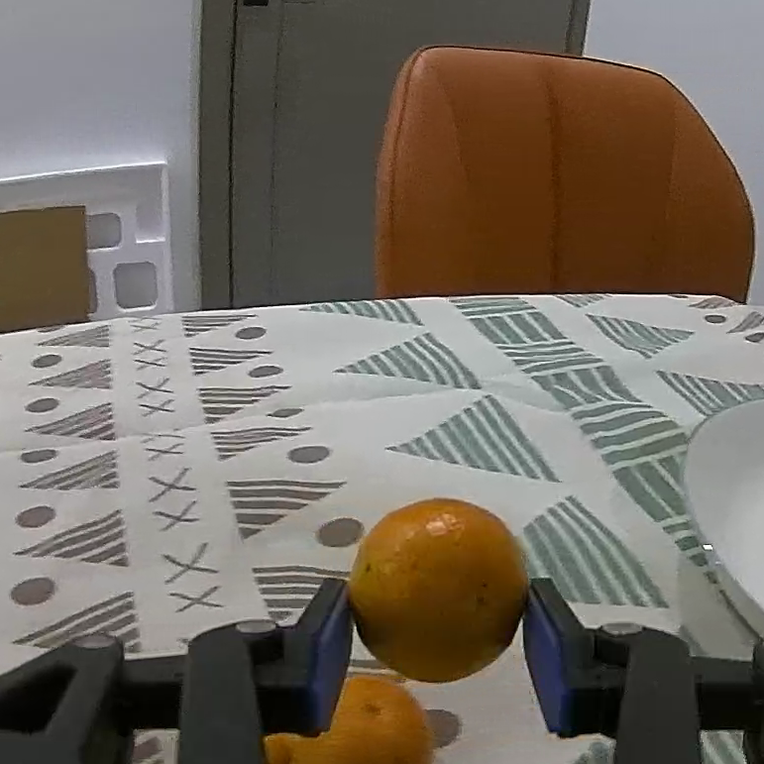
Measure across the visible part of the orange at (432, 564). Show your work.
Actual size ≈ 3.6 cm
Endpoints: (416, 502), (461, 677)
Size in the image = √((461 − 416)² + (677 − 502)²) = 181 px
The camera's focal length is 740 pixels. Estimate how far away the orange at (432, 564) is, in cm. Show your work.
Depth = focal length × actual size ÷ size in the image = 740 × 3.6 ÷ 181 = 14.7 cm
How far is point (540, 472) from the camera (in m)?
0.347
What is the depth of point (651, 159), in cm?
80.1
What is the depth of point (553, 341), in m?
0.470
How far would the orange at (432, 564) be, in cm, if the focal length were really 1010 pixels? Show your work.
Depth = focal length × actual size ÷ size in the image = 1010 × 3.6 ÷ 181 = 20.1 cm
